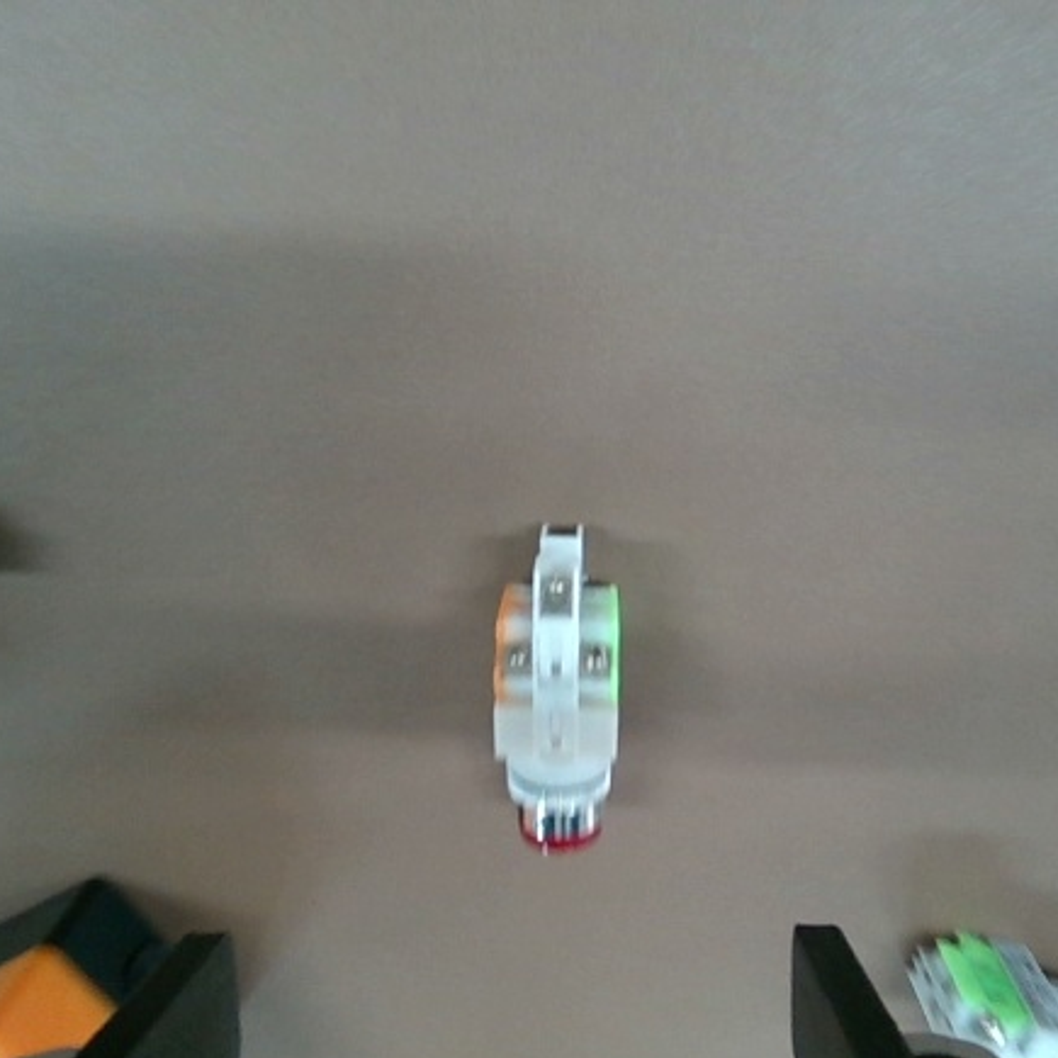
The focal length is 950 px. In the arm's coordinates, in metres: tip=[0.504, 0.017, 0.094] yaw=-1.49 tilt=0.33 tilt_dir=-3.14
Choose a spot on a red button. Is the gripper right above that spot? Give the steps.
Red button: at (560, 694)
Spot straight below the gripper: (542, 736)
Error right in the picture ≈ 0.004 m
Error up in the picture ≈ 0.012 m
Picture right, in the arm's axes = (cos(yaw), sin(yaw)) = (cos(-1.49), sin(-1.49)) = (0.081, -0.997)
Picture up, in the arm's axes = (-sin(yaw), cos(yaw)) = (0.997, 0.081)
Move = error right × picture right + error up × picture up = 0.004 × (0.081, -0.997) + 0.012 × (0.997, 0.081) = (0.012, -0.003) m
New position = tip + move = (0.504, 0.017) + (0.012, -0.003) = (0.516, 0.014) m
Distance to move = √(0.012² + (-0.003)²) = 0.012 m
Lined up (within 0.02 m)? 0.012 < 0.02, so yes
